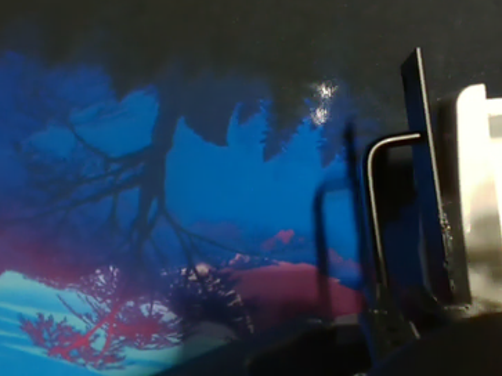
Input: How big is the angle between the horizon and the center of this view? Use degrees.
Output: 88 degrees.
